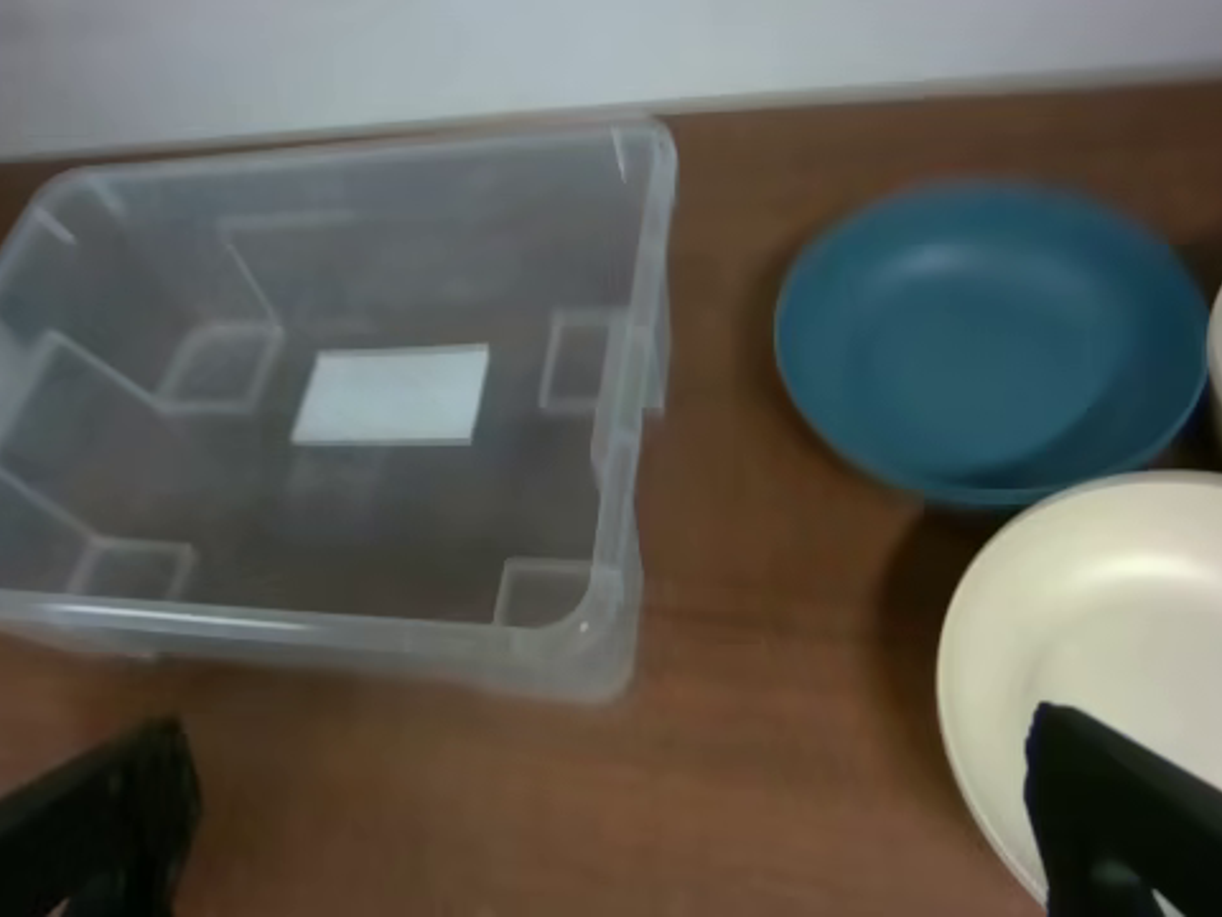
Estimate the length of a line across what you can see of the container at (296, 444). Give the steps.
Physical size: about 28.6 cm
Edge pixels: (218, 654), (268, 152)
Size in pixels = sqrt((268 - 218)^2 + (654 - 152)^2) = 504 px
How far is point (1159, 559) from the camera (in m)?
0.368
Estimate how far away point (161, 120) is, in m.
0.729
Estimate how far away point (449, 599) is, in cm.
45.0
